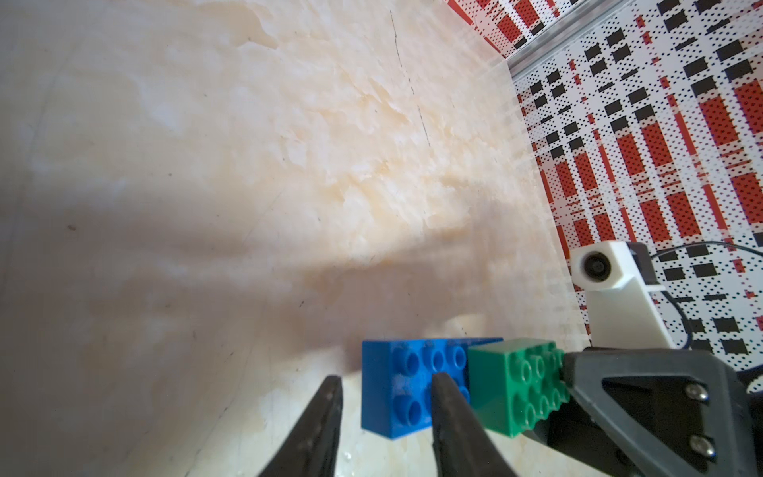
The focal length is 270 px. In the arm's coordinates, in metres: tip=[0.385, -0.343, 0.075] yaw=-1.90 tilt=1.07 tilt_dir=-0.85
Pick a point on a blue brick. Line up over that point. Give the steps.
Blue brick: at (396, 385)
Going straight down, the gripper lands at: (360, 384)
Gap right in the picture ≈ 0.008 m
Gap up in the picture ≈ -0.001 m
Picture right, in the arm's axes = (cos(yaw), sin(yaw)) = (cos(-1.90), sin(-1.90)) = (-0.323, -0.946)
Picture up, in the arm's axes = (-sin(yaw), cos(yaw)) = (0.946, -0.323)
Move = gap right × picture right + gap up × picture up = 0.008 × (-0.323, -0.946) + (-0.001) × (0.946, -0.323) = (-0.004, -0.007) m
Target = tip + move = (0.385, -0.343) + (-0.004, -0.007) = (0.381, -0.350) m
Distance to move = √((-0.004)² + (-0.007)²) = 0.008 m
Lined up to begin with (within 0.02 m)? 0.008 < 0.02, so yes
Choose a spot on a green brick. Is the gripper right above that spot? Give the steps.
Green brick: at (508, 385)
Going straight down, the gripper lands at: (360, 384)
Gap right in the picture ≈ 0.052 m
Gap up in the picture ≈ -0.001 m
Picture right, in the arm's axes = (cos(yaw), sin(yaw)) = (cos(-1.90), sin(-1.90)) = (-0.323, -0.946)
Picture up, in the arm's axes = (-sin(yaw), cos(yaw)) = (0.946, -0.323)
Move = gap right × picture right + gap up × picture up = 0.052 × (-0.323, -0.946) + (-0.001) × (0.946, -0.323) = (-0.018, -0.049) m
Target = tip + move = (0.385, -0.343) + (-0.018, -0.049) = (0.367, -0.392) m
Distance to move = √((-0.018)² + (-0.049)²) = 0.052 m
Lined up (within 0.02 m)? 0.052 ≥ 0.02, so no
